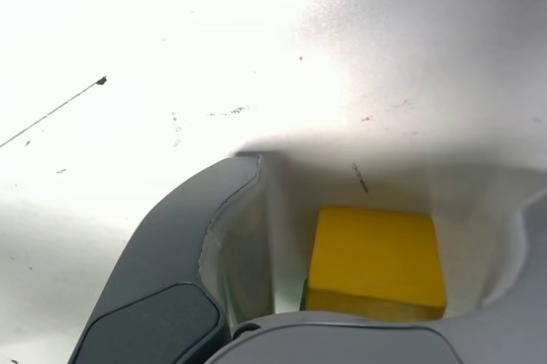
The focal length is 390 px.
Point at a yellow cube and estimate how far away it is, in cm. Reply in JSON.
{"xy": [376, 261], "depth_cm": 11.8}
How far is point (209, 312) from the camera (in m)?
0.07
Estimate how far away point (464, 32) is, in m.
0.10
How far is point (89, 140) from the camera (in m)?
0.15
